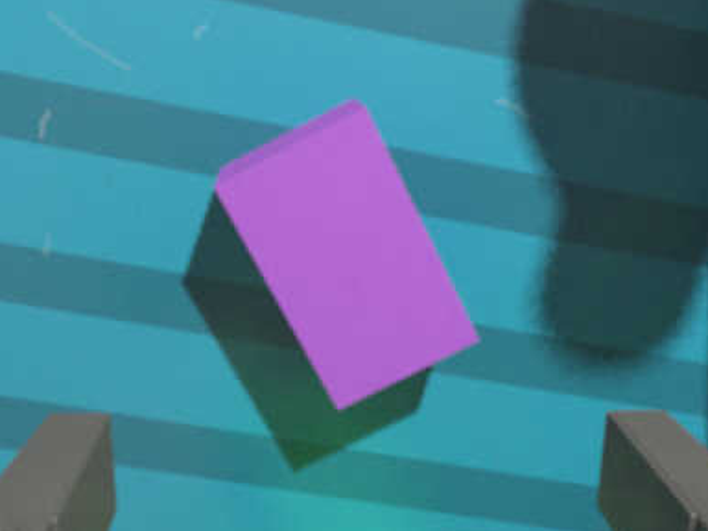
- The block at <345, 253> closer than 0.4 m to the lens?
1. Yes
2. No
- 1.
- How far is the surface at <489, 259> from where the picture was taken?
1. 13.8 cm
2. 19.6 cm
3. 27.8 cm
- 2.
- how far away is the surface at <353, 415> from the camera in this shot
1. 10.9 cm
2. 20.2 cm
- 2.
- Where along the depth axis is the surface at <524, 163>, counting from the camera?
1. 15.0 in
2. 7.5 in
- 2.
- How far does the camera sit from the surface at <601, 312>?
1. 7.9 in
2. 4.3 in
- 1.
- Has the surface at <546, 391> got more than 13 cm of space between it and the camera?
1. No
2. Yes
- 2.
